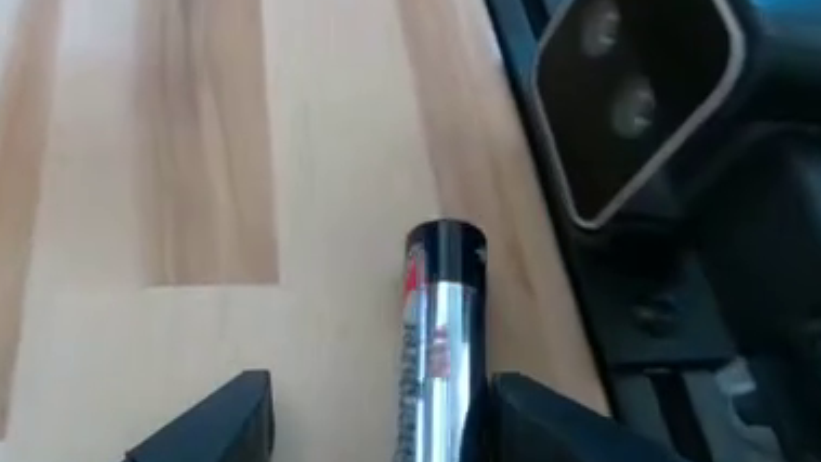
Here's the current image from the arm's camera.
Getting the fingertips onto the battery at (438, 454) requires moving 0.007 m to the right, 0.001 m down and 0.011 m back.
